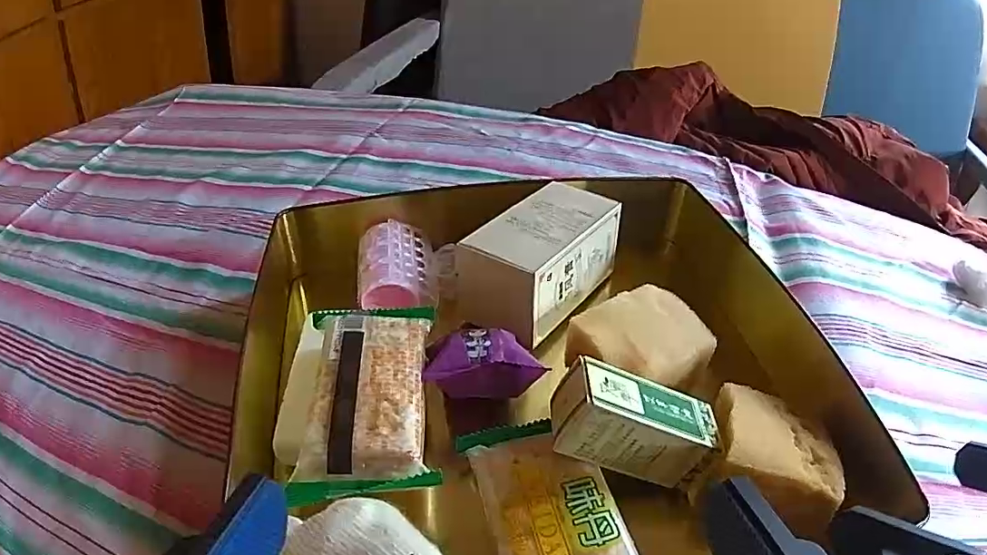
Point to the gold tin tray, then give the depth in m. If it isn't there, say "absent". (x=763, y=329), 0.300 metres
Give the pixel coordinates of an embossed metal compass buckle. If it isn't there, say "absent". absent
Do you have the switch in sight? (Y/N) N
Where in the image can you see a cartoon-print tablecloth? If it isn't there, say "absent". absent
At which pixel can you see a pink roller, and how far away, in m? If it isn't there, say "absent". (x=395, y=252), 0.320 metres
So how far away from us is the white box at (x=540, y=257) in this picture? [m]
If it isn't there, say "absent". 0.285 metres
